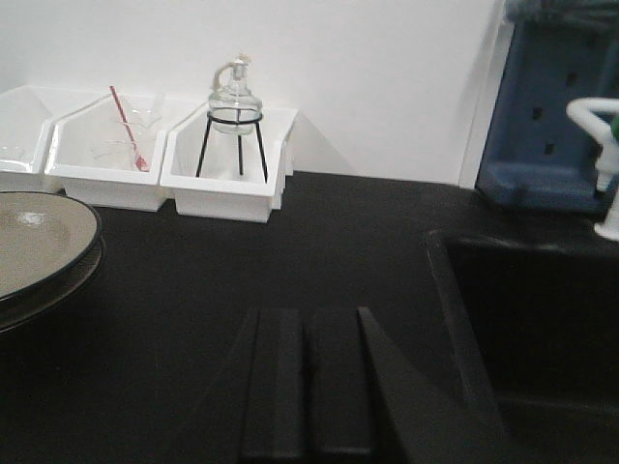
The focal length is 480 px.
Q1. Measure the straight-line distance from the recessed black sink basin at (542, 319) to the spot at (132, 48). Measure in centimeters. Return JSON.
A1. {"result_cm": 75.4}

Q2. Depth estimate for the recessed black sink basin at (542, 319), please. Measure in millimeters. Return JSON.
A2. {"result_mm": 681}

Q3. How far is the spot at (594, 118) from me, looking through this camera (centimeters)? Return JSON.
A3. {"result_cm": 53.2}

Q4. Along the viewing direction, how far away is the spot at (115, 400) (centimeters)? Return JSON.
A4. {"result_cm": 38.7}

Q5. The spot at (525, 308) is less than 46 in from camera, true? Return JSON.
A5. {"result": true}

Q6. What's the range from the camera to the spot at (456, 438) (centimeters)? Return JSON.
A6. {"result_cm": 6.8}

